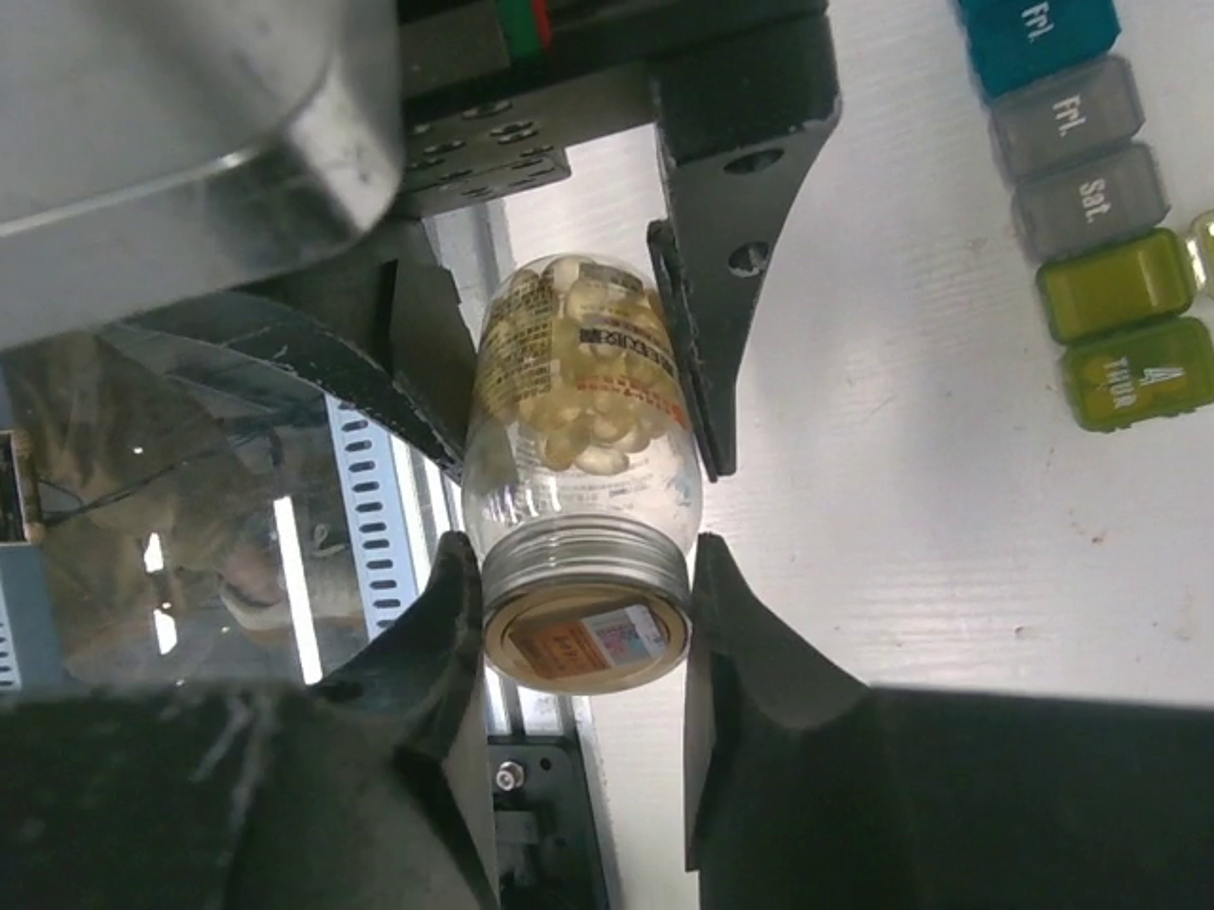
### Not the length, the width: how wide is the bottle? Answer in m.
0.047 metres

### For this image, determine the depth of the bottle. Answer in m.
0.135 metres

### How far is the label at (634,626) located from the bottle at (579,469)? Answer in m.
0.045 metres

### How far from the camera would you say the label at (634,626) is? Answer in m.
0.095 metres

